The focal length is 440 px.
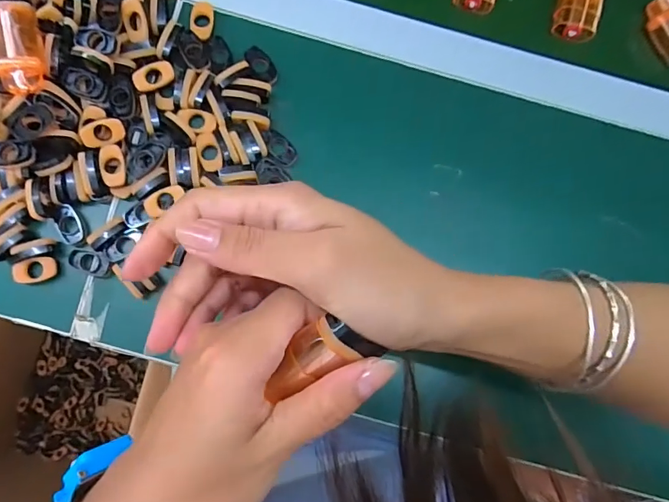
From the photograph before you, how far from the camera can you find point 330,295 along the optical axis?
0.16 metres

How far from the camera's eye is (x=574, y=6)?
41.7 cm

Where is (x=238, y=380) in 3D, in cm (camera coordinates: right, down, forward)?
(-3.5, 4.6, 15.3)

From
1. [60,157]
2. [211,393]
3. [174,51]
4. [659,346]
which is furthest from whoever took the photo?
[174,51]

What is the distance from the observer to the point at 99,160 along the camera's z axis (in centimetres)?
32.8

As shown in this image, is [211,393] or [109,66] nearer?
[211,393]

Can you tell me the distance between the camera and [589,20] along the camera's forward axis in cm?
41.6

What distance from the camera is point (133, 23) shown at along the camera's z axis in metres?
0.35

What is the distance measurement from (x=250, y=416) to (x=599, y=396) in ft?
0.78

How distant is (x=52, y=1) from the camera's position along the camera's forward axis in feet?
1.10

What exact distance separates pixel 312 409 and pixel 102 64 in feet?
1.05

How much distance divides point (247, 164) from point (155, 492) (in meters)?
0.26

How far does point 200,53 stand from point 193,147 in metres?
0.08

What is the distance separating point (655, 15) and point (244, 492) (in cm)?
50.6

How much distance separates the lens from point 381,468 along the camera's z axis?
0.20m

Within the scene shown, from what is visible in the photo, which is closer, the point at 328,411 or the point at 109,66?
the point at 328,411

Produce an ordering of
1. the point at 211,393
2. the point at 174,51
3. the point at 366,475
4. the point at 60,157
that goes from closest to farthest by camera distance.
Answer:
1. the point at 211,393
2. the point at 366,475
3. the point at 60,157
4. the point at 174,51

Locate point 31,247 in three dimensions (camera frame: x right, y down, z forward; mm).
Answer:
(-238, -3, 322)

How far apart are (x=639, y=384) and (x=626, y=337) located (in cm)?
7.9

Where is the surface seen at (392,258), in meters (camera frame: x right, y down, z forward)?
(0.020, 0.003, 0.166)

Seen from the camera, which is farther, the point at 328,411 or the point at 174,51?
the point at 174,51

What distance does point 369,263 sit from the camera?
159 millimetres

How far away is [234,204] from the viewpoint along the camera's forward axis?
17.4 centimetres
